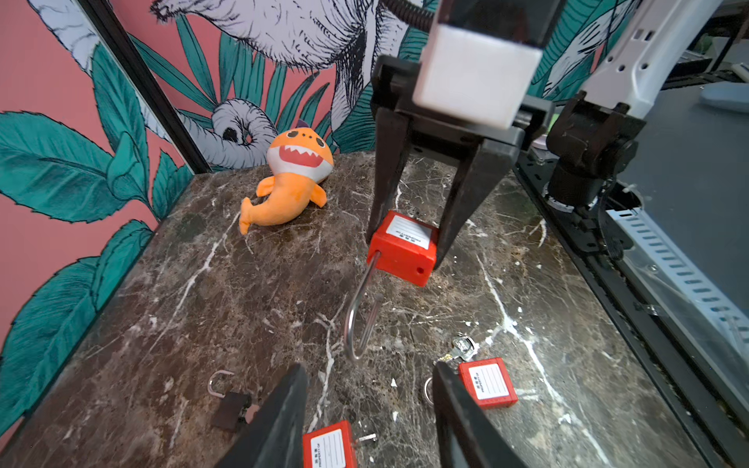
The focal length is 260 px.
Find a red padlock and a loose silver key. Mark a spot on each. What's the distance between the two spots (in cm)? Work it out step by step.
Red padlock: at (401, 247), depth ~ 15.0 cm
Loose silver key: at (461, 348), depth ~ 30.2 cm
Offset in the image plane ~ 15.0 cm
Depth offset = 30.2 - 15.0 = 15.2 cm
Straight-line distance = sqrt(offset in the image plane**2 + depth offset**2) = sqrt(15.0**2 + 15.2**2) = 21.4 cm
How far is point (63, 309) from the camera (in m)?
0.401
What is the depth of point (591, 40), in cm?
55.2
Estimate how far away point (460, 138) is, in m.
0.152
